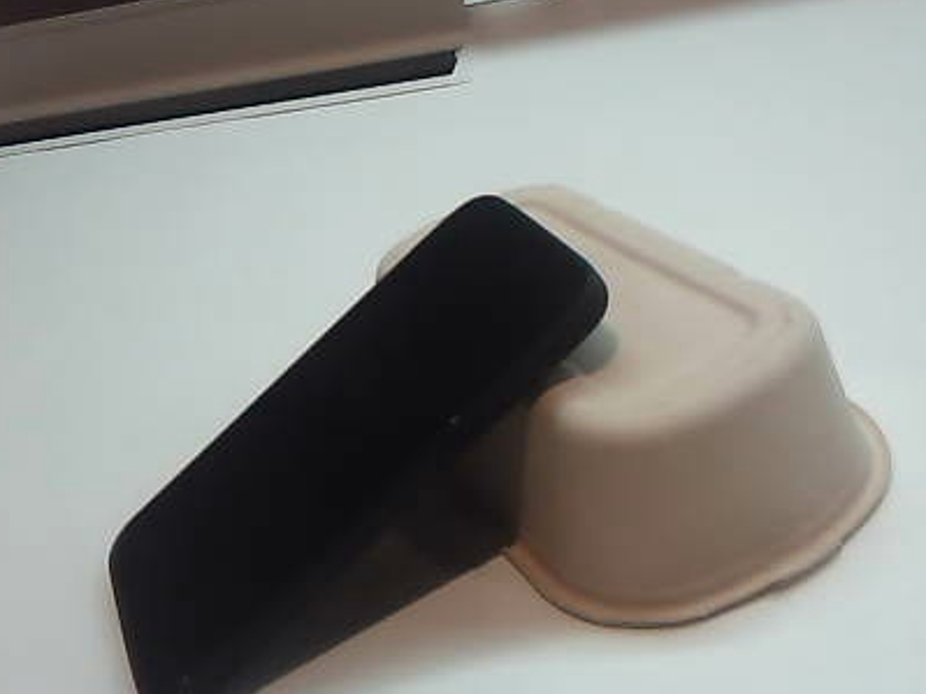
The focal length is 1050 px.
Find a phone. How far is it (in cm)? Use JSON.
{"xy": [353, 474], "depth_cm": 28.3}
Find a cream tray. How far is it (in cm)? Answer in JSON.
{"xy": [702, 451], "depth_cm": 26.3}
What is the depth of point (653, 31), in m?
0.639
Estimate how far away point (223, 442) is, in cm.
32.2
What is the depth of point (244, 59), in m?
0.746
